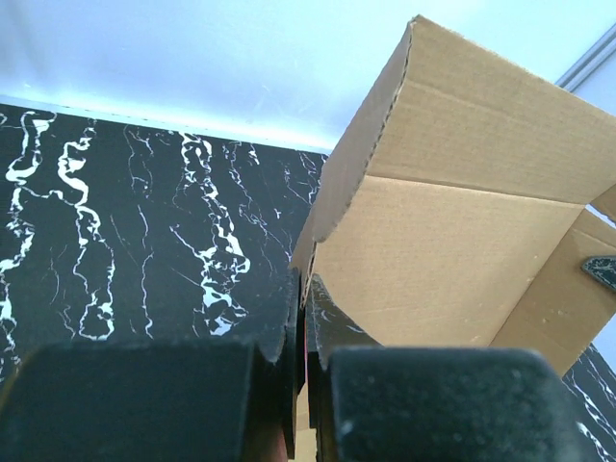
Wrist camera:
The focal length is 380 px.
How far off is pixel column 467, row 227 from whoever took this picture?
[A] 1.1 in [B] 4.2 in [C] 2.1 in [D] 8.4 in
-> [D] 8.4 in
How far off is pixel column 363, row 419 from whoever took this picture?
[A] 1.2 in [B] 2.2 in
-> [A] 1.2 in
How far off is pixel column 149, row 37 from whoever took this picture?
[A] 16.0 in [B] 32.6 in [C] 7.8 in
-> [A] 16.0 in
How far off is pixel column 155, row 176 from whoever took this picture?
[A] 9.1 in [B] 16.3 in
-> [B] 16.3 in
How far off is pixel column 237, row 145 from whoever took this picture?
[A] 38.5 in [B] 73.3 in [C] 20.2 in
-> [C] 20.2 in
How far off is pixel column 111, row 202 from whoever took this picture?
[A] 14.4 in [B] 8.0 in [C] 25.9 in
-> [A] 14.4 in
